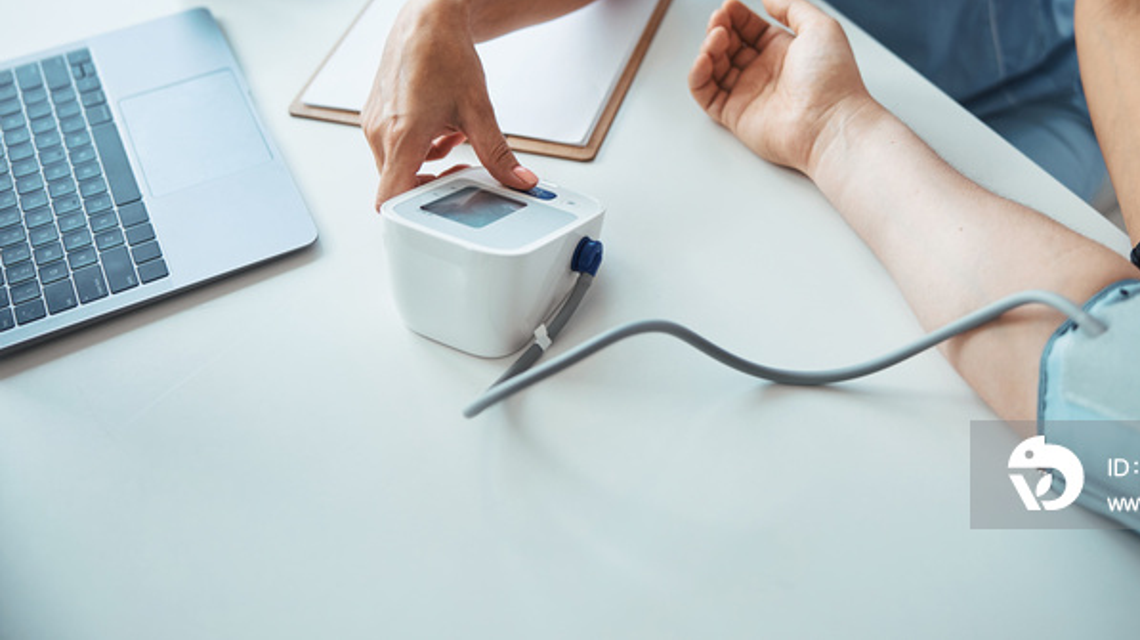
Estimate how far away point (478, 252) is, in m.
0.613
